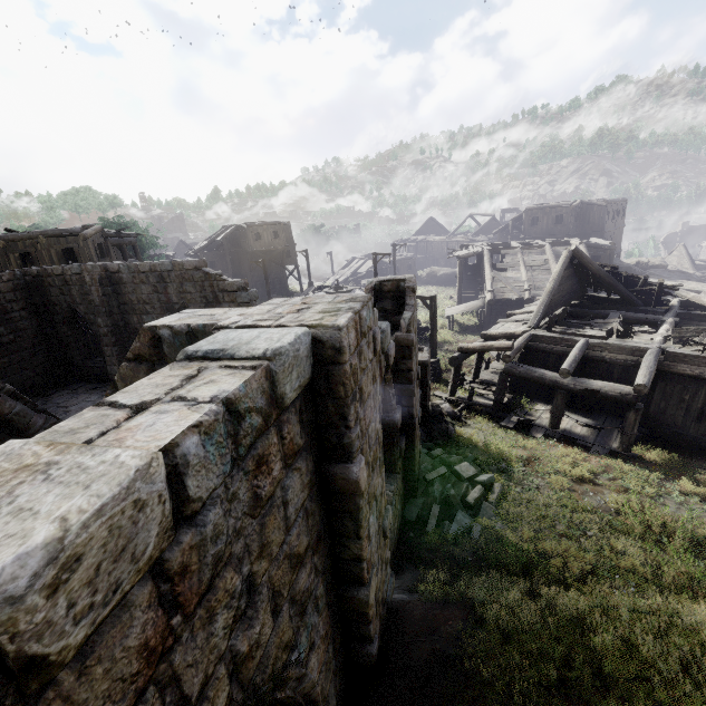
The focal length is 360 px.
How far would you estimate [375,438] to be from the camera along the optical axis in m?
4.31

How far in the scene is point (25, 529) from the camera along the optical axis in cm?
111

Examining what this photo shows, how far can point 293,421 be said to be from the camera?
2.86 m

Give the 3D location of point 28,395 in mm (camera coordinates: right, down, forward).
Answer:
(-16281, 2128, 17944)

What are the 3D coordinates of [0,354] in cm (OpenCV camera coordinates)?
(-1658, 5, 1683)

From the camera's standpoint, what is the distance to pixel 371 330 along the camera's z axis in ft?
13.3

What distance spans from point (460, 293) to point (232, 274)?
105 ft

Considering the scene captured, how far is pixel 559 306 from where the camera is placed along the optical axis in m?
18.9

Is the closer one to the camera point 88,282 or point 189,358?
point 189,358

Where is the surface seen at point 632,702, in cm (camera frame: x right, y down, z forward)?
(265, 330, 339)

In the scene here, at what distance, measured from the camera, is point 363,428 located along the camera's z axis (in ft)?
12.2

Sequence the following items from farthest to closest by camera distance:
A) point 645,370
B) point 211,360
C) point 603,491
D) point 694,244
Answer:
point 694,244 > point 645,370 > point 603,491 > point 211,360

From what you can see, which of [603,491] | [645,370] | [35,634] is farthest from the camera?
[645,370]

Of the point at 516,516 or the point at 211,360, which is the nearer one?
the point at 211,360

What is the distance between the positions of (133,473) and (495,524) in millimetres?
9891

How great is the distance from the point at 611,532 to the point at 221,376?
1077 centimetres

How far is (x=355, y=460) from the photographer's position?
3444 mm

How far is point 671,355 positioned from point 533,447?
5862 mm

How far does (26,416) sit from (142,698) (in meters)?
16.0

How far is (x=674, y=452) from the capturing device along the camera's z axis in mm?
12786

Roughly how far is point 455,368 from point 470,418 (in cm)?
241

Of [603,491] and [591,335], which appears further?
[591,335]

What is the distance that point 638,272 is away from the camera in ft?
120
